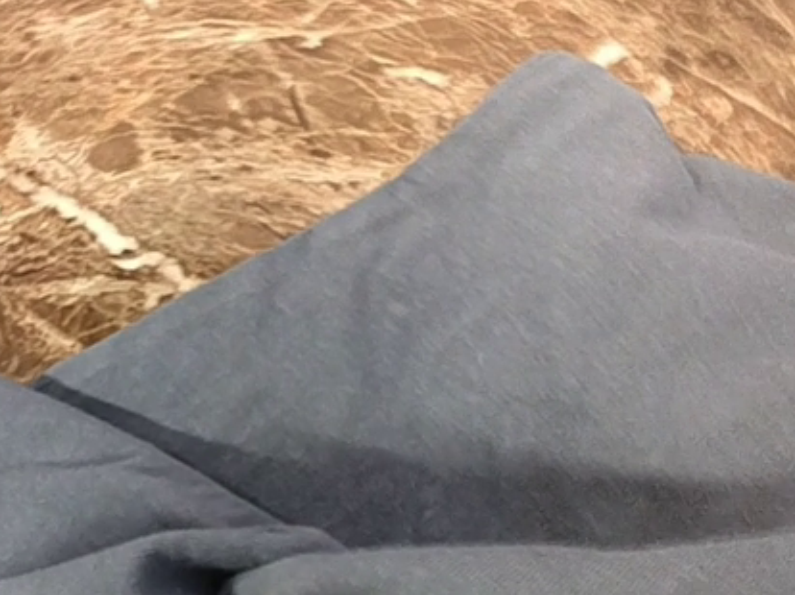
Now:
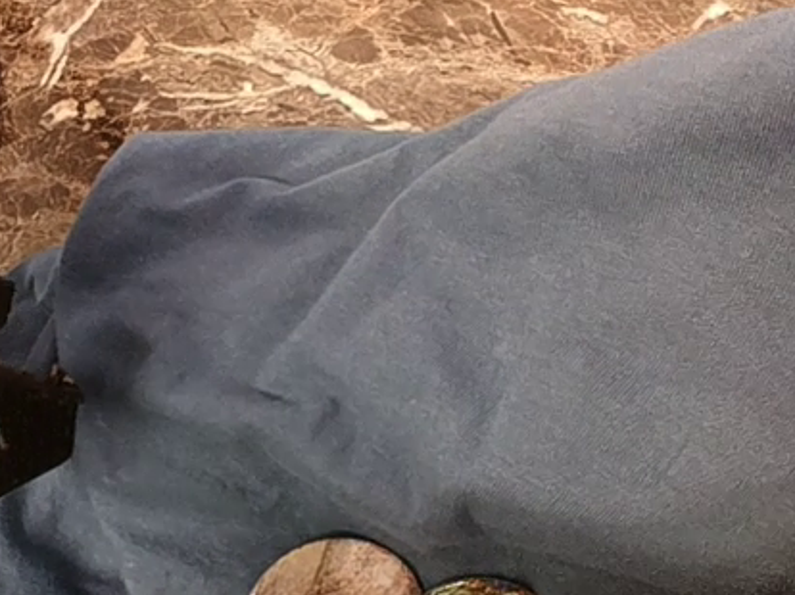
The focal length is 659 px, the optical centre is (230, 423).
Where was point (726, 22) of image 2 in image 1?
[621, 72]
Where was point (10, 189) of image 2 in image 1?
out of view
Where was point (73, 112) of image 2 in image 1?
out of view
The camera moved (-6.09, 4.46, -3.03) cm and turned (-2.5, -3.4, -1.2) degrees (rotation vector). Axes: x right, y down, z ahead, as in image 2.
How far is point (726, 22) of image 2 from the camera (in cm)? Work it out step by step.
Same point in image 1: (621, 72)
Lens distortion: too large to triangulate
Estimated depth ≈ 15.0 cm
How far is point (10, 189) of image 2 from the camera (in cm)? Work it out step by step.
Same point in image 1: out of view, so can't triangulate
Estimated depth ≈ 22.7 cm
